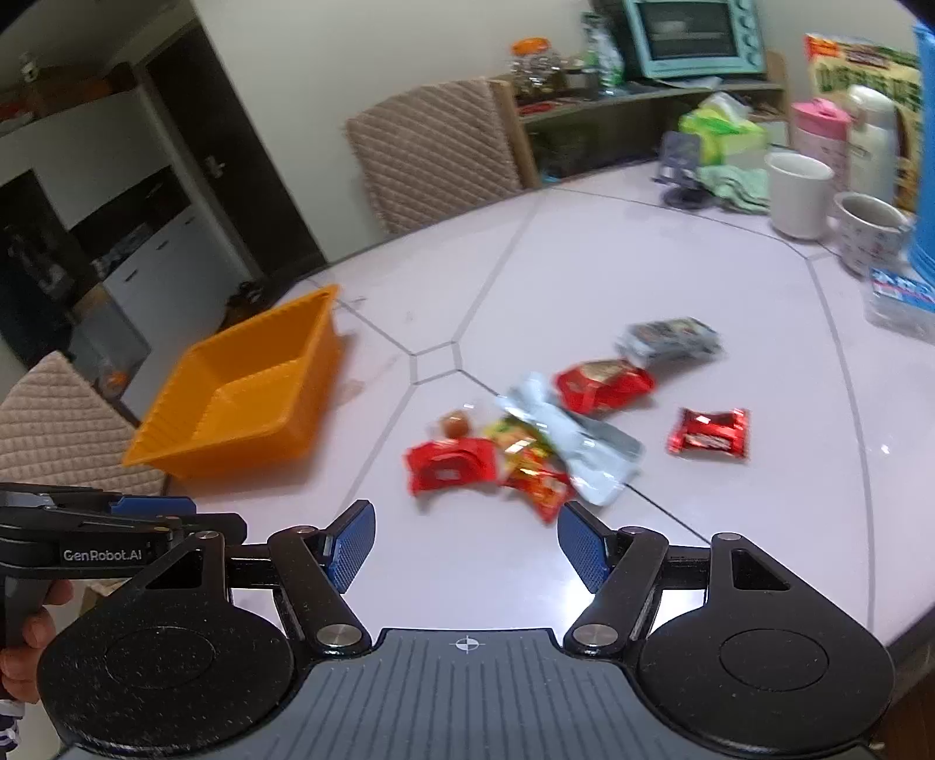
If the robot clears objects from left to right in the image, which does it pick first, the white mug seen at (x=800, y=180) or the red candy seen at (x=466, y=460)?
The red candy.
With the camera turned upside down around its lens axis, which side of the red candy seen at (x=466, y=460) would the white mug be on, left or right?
Left.
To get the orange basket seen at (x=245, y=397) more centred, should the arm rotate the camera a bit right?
No.
